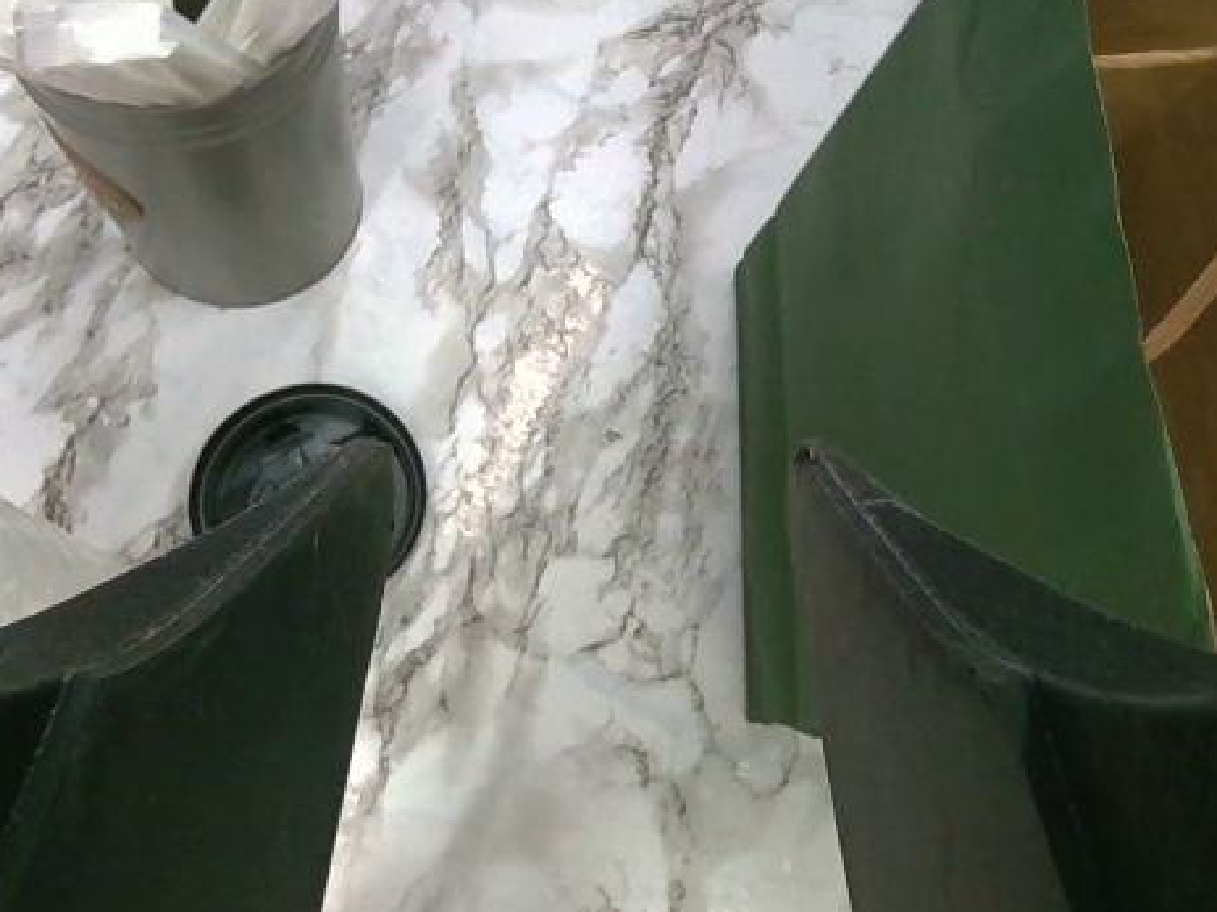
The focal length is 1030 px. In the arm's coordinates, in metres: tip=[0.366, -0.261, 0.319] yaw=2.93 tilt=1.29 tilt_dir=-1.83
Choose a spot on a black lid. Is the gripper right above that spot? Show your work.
Black lid: at (293, 427)
Spot straight below the gripper: (492, 669)
Gap right in the picture ≈ -0.088 m
Gap up in the picture ≈ 0.094 m
Picture right, in the arm's axes = (cos(yaw), sin(yaw)) = (cos(2.93), sin(2.93)) = (-0.978, 0.210)
Picture up, in the arm's axes = (-sin(yaw), cos(yaw)) = (-0.210, -0.978)
Move = gap right * picture right + gap up * picture up = -0.088 * (-0.978, 0.210) + 0.094 * (-0.210, -0.978) = (0.066, -0.110) m
Goal = tip + move = (0.366, -0.261) + (0.066, -0.110) = (0.432, -0.371) m
Length of the move = sqrt(0.066^2 + (-0.110)^2) = 0.128 m
Lined up (within 0.02 m)? 0.128 >= 0.02, so no
